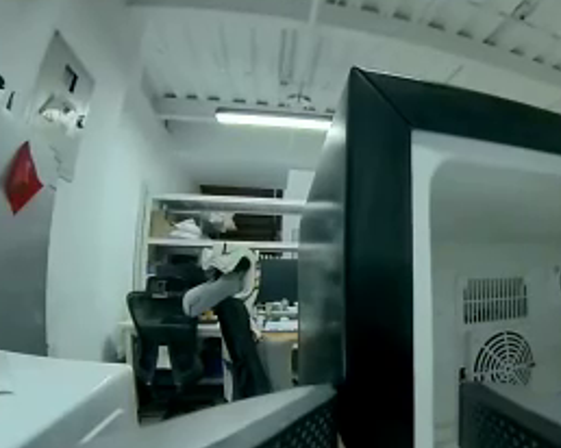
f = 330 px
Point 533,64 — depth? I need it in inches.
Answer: 77.6in
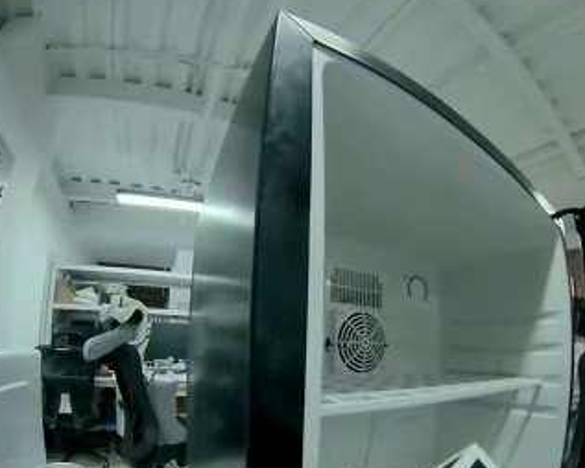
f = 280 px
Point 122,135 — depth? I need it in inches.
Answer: 101.2in
